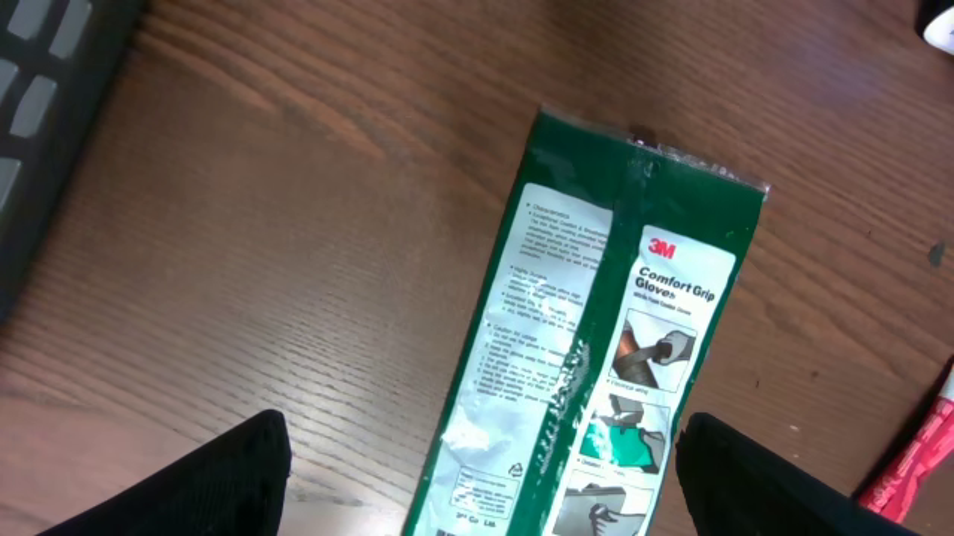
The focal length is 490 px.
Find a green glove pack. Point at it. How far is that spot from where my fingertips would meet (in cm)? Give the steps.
Where the fingertips would meet: at (475, 439), depth ~ 9.5 cm
Green glove pack: at (628, 228), depth ~ 26.3 cm
Ahead = object depth - fingertip depth = 26.3 - 9.5 = 16.8 cm
Right of the fingertips ~ 8.1 cm
Down from the fingertips ~ -5.6 cm
Distance = sqrt(ahead**2 + right**2 + down**2) = sqrt(16.8**2 + 8.1**2 + (-5.6)**2) = 19.5 cm
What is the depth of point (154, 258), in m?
0.25
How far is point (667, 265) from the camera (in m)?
0.27
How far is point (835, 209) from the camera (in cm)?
29.1
